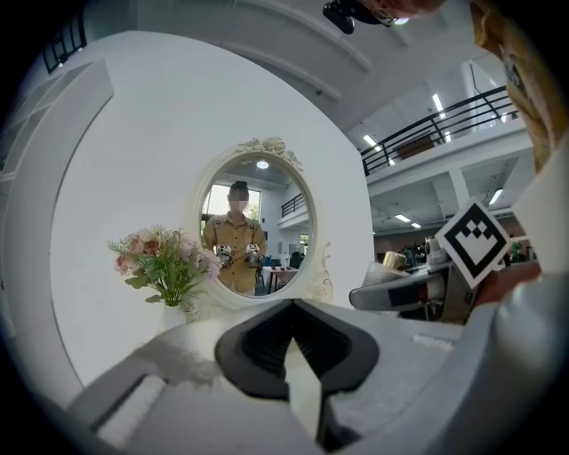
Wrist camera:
Tell me which of the surface at 391,295 and the surface at 278,114 sits nearer to the lens.
A) the surface at 391,295 B) the surface at 278,114
A) the surface at 391,295
Tell me which of the surface at 365,124 and the surface at 224,234 sits nearer to the lens.
A) the surface at 224,234 B) the surface at 365,124
A) the surface at 224,234
Tell me which of the surface at 336,203 and the surface at 267,263 sits nearer to the lens.
A) the surface at 336,203 B) the surface at 267,263
B) the surface at 267,263
Straight-line distance, the surface at 278,114 to the surface at 391,295?
A) 118.8 cm B) 81.9 cm
B) 81.9 cm
How far into the scene is the surface at 346,234, counting from the camera?
A) 67.7 cm B) 18.3 cm C) 35.1 cm
A) 67.7 cm
